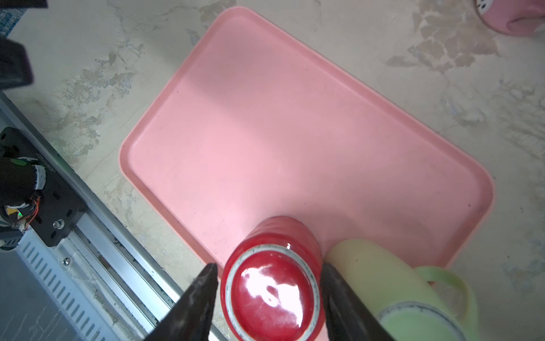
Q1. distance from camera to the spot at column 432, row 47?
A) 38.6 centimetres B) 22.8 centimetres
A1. B

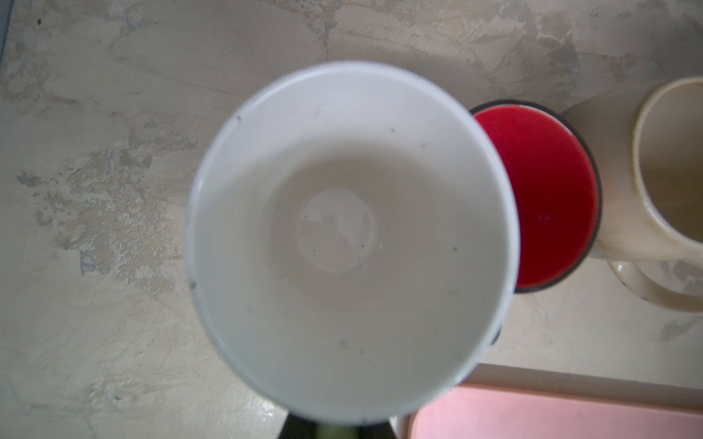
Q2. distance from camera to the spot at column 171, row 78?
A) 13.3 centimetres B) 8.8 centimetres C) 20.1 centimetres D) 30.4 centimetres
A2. C

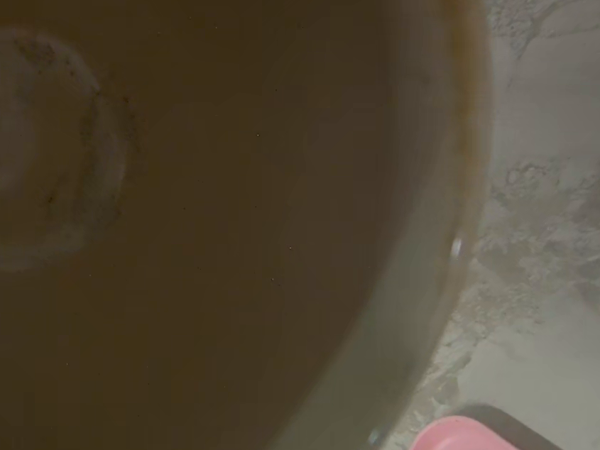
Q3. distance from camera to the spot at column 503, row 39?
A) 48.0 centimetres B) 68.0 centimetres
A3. A

